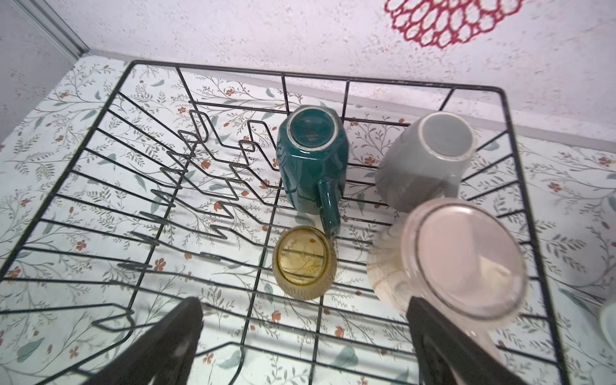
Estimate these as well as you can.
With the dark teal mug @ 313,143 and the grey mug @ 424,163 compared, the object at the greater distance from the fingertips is the grey mug.
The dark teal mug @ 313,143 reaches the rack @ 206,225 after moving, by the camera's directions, 15.2 cm left, 8.8 cm down and 12.1 cm forward.
